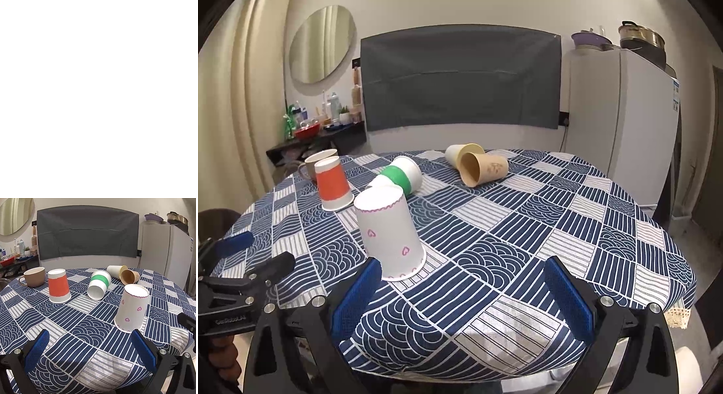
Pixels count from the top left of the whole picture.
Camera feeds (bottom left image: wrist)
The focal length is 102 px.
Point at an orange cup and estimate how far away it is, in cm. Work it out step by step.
Position in the image: (58, 285)
Edges: (58, 268), (60, 303)
Apparent size = √((60 − 58)² + (303 − 268)²) = 35 px
True size ≈ 10.4 cm
Distance = focal length × true size / apparent size = 102 × 10.4 / 35 = 30.3 cm
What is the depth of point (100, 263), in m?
1.10
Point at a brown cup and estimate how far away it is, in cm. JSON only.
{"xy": [129, 275], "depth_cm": 41.3}
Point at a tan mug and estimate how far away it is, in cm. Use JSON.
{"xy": [34, 276], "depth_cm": 35.6}
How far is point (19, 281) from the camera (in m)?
0.35
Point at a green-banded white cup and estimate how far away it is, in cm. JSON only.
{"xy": [99, 287], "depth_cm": 28.5}
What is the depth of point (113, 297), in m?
0.33
